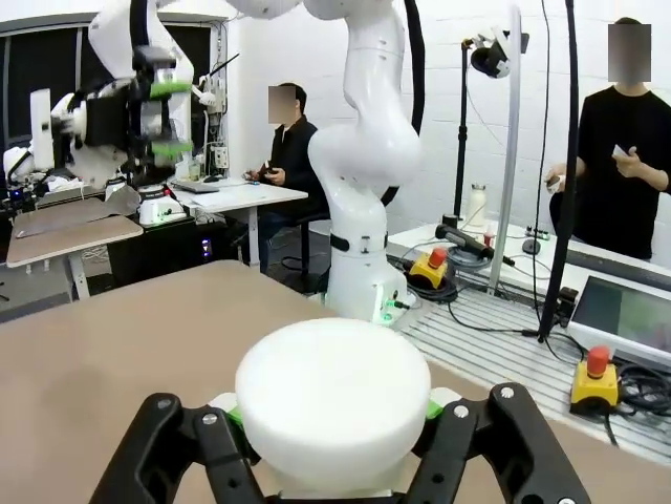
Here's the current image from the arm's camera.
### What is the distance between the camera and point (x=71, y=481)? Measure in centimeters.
23.3

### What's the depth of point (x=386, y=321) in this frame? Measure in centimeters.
76.7

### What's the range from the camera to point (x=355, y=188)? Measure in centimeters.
71.2

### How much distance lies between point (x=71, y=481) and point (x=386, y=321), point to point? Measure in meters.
0.635

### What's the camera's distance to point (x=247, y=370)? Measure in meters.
0.108

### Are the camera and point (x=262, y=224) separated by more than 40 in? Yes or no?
Yes.

